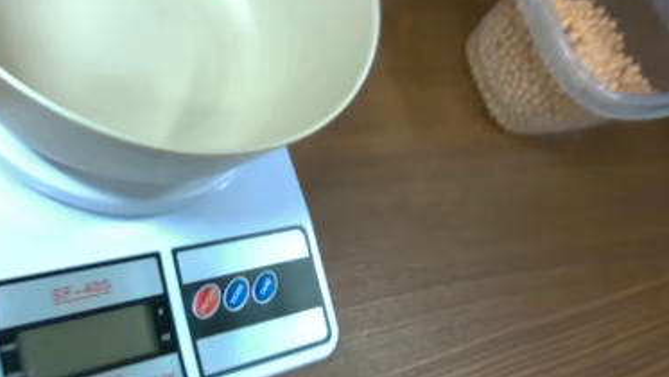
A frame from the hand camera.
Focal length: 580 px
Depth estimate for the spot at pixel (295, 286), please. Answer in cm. 26.2
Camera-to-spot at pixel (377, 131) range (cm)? 35.5
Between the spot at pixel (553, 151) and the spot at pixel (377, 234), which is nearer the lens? spot at pixel (377, 234)
